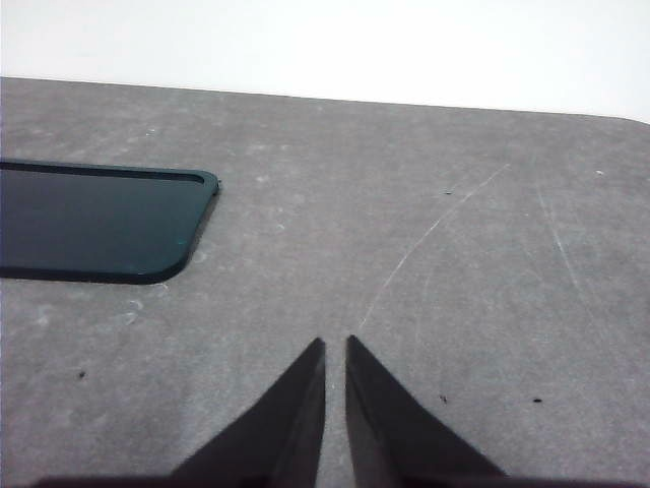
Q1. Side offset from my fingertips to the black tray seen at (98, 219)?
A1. 0.19 m to the left

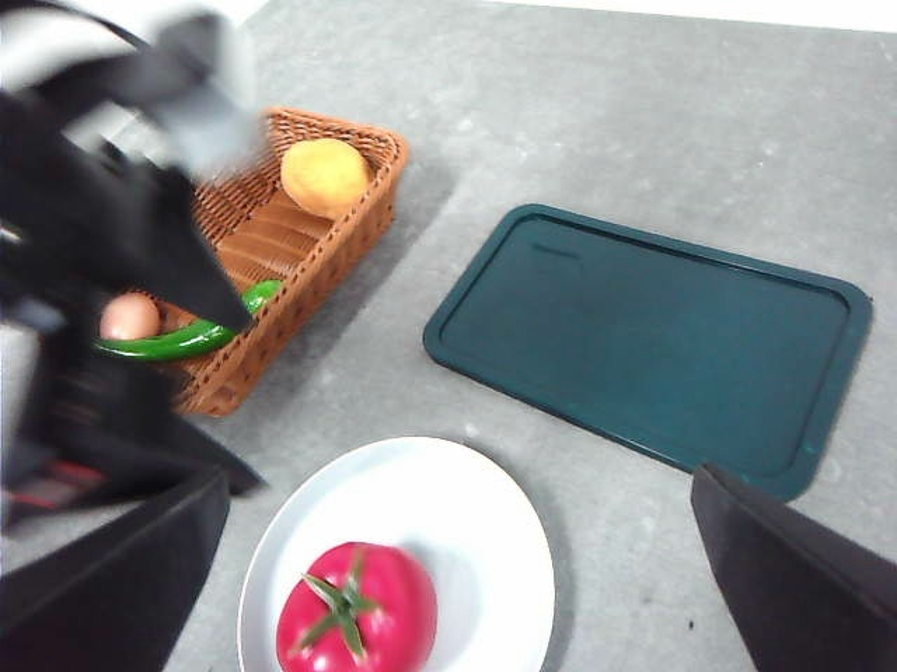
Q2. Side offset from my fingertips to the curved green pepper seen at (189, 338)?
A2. 0.20 m to the left

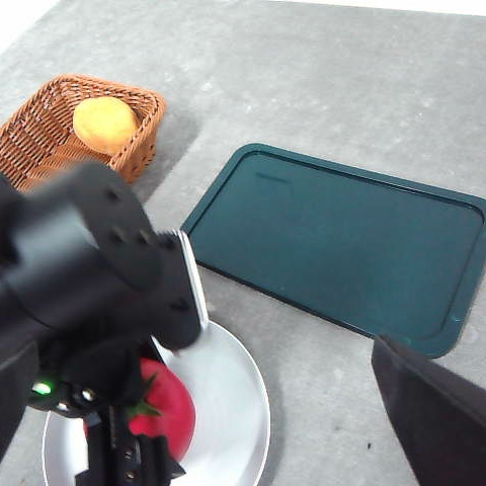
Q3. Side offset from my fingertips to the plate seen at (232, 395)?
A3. 0.02 m to the right

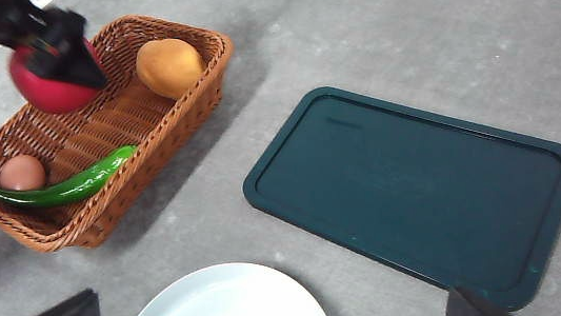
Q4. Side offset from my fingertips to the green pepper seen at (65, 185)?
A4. 0.21 m to the left

